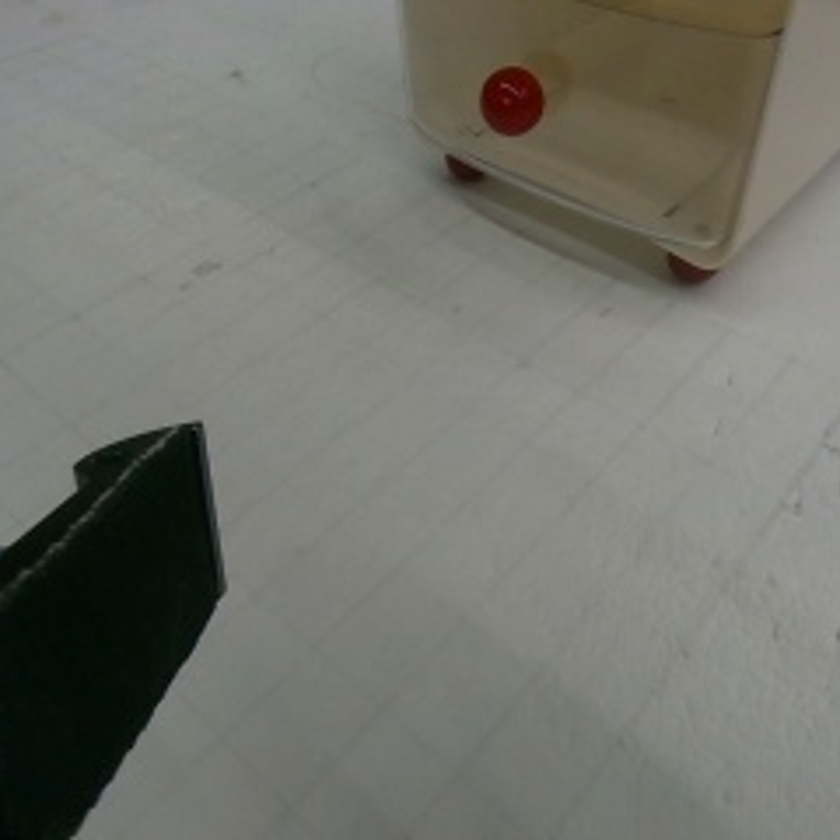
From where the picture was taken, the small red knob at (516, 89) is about 19.7 cm away.
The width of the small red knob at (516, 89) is 1.6 cm.
